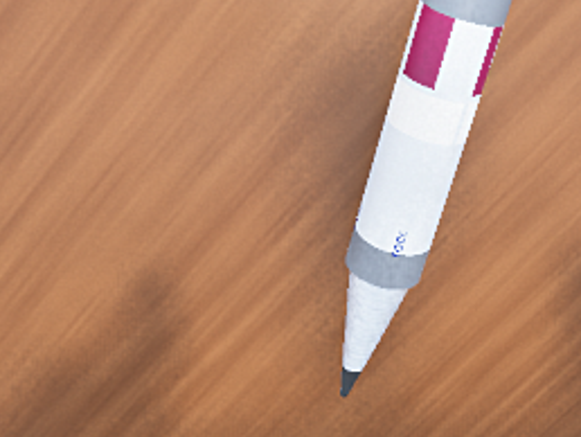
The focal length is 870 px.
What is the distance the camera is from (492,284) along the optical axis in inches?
8.12

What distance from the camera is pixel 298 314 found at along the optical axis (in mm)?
213

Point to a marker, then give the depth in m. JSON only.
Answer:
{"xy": [438, 88], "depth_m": 0.166}

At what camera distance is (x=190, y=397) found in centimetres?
22.6

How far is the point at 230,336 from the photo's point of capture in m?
0.217

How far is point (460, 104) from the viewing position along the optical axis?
6.61 inches

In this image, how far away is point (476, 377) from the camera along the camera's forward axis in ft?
0.720

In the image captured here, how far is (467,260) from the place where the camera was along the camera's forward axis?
0.203m

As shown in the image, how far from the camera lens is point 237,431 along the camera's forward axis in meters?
0.231
